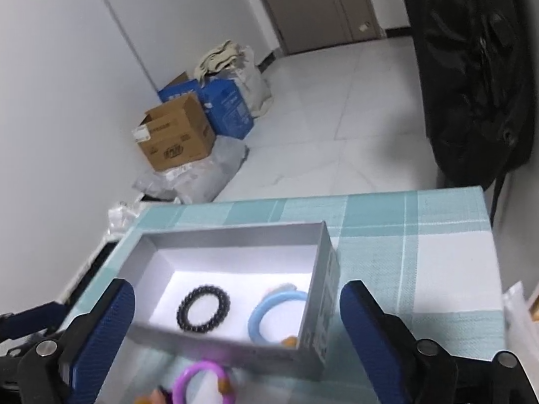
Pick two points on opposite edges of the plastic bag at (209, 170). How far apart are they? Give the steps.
Actual size ≈ 41.5 cm
Edges: (157, 197), (246, 152)
Apparent size = sqrt((246 - 157)^2 + (197 - 152)^2) = 100 px
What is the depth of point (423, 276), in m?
0.202
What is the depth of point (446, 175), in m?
0.422
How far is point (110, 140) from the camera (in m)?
1.153
